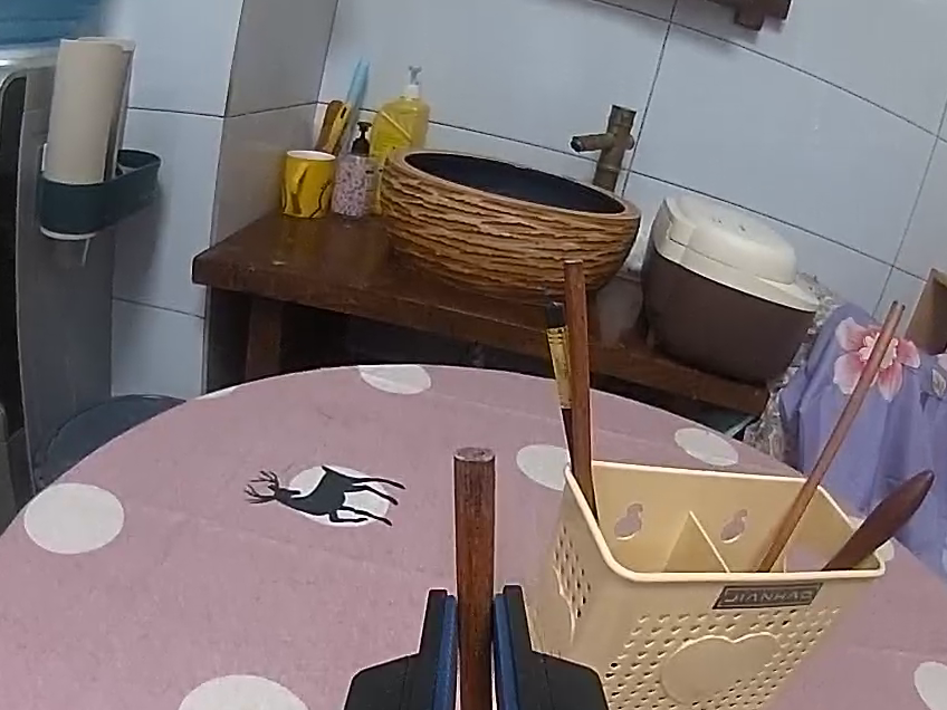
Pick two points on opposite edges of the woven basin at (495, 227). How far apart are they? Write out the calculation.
True size ≈ 34.6 cm
Edges: (381, 196), (623, 260)
Apparent size = √((623 − 381)² + (260 − 196)²) = 250 px
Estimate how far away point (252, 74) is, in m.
0.840
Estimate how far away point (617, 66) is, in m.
1.087
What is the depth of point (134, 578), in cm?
36.4
